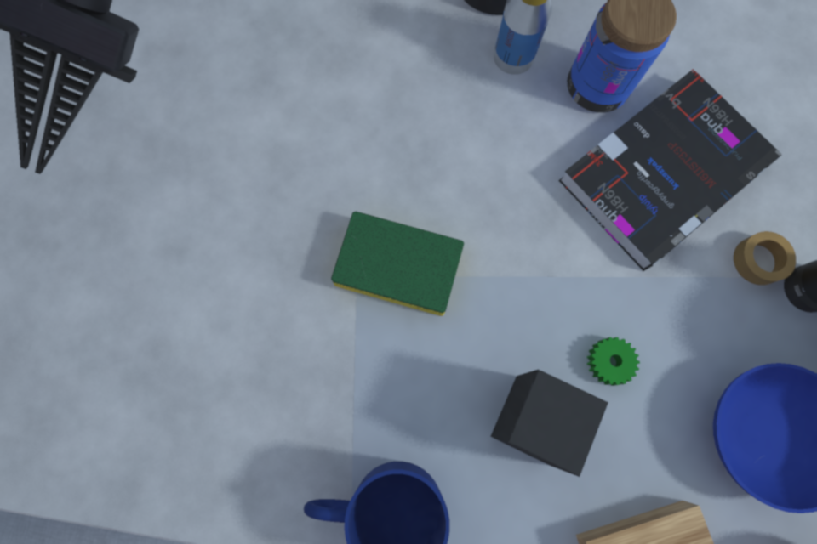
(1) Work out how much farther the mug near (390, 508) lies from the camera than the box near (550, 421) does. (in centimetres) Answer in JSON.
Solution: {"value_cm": 6.6}
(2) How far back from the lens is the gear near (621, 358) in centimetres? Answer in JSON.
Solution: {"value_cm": 52.4}
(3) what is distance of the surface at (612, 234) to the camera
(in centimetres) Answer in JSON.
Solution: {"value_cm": 56.6}
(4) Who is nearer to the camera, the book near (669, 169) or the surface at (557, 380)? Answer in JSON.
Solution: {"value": "surface at (557, 380)"}
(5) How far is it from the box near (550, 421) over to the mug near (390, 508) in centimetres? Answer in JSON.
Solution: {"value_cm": 16.9}
